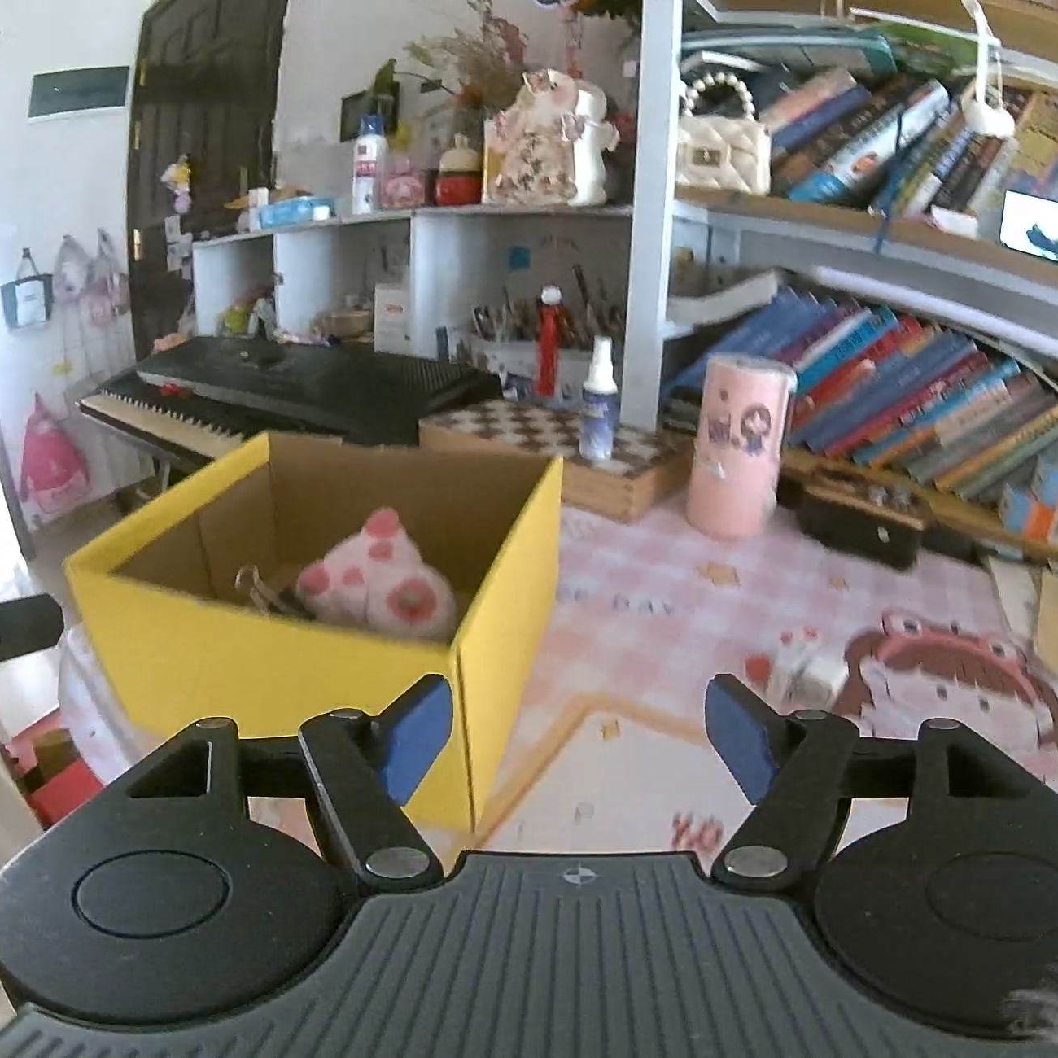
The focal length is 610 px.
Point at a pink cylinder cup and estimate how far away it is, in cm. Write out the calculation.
Location: (736, 448)
Endpoints: (694, 440), (780, 454)
Span in pixels = sqrt((780 - 694)^2 + (454 - 440)^2) = 87 px
True span: about 8.0 cm
Depth = focal length * true span / span in pixels = 610 * 8.0 / 87 = 56.1 cm
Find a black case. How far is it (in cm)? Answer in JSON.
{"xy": [867, 513], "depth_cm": 52.4}
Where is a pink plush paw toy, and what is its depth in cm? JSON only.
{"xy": [369, 583], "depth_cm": 35.0}
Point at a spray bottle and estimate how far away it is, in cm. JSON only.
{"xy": [598, 404], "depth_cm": 56.5}
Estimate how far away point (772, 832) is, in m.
0.061
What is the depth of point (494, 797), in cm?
29.1
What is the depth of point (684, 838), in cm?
27.3
